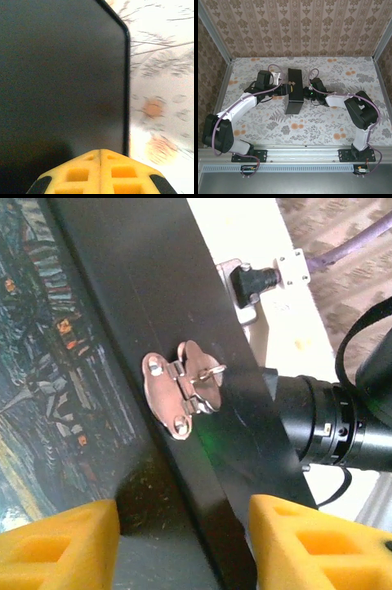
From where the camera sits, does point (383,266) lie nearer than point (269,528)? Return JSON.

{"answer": false}

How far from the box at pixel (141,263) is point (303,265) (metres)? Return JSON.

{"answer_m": 0.131}

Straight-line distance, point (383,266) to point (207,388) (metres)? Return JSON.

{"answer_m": 0.673}

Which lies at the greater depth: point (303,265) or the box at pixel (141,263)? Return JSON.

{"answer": "point (303,265)"}

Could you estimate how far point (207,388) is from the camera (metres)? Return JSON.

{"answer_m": 0.096}

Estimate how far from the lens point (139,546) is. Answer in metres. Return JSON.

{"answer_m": 0.088}

